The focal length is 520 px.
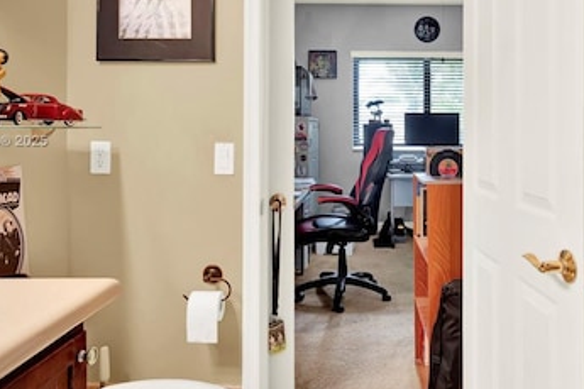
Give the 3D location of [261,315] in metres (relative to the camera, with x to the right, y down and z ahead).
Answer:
(-0.10, 0.43, 2.00)

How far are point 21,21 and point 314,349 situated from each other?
2116mm

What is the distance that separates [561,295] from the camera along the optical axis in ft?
3.55

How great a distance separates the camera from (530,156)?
1210 millimetres

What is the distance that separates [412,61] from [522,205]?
5.16 meters

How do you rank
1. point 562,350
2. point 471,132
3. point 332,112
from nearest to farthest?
point 562,350
point 471,132
point 332,112

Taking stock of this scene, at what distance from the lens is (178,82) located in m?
1.97

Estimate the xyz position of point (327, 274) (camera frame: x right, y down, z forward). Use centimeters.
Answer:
(29, 60, 410)

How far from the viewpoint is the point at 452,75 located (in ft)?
19.9

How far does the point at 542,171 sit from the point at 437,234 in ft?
3.53

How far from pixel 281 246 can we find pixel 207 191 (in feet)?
1.20

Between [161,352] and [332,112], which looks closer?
[161,352]

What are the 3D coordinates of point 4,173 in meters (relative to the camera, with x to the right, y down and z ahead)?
(-0.85, -0.07, 1.74)

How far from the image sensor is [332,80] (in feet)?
20.2

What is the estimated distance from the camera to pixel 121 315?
2.09m

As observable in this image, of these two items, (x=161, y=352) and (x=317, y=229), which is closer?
(x=161, y=352)

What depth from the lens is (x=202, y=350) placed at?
2062 millimetres

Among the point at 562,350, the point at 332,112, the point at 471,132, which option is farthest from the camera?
the point at 332,112

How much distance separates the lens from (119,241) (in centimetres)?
207

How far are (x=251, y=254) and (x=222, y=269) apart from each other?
14 cm

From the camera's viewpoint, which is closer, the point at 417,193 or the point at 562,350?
the point at 562,350

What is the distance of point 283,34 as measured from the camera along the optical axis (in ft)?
6.71

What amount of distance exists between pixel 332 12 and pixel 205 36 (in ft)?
14.7
